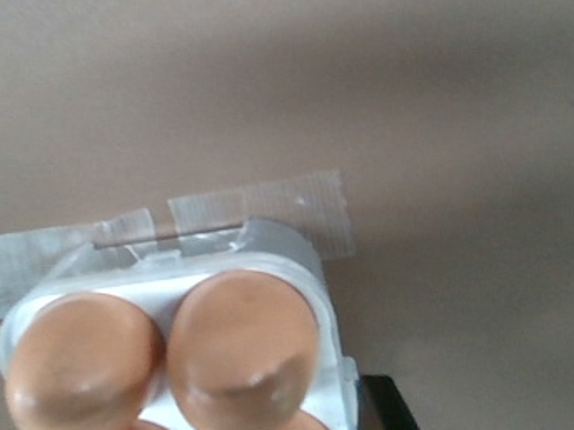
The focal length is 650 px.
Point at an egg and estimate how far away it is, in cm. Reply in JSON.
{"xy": [85, 362], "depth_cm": 17.5}
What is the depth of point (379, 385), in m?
0.139
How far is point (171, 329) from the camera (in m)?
0.191
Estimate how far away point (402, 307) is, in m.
0.220
